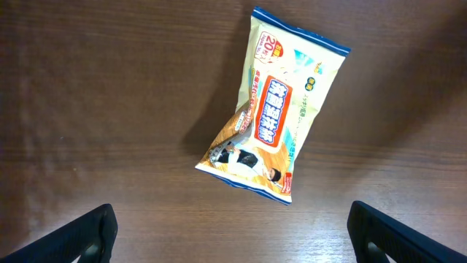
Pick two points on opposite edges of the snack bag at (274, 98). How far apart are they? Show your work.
Real span ≈ 21.9 cm
Endpoints: (240, 187), (302, 29)
Apparent span = √((302 - 240)² + (187 - 29)²) = 170 px
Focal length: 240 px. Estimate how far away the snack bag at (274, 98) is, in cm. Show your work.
Distance = focal length × real span / apparent span = 240 × 21.9 / 170 = 30.9 cm
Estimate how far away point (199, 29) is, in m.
0.314
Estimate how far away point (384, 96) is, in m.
0.345
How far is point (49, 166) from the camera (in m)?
0.314
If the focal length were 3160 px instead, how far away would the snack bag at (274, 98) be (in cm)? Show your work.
Distance = focal length × real span / apparent span = 3160 × 21.9 / 170 = 407.1 cm
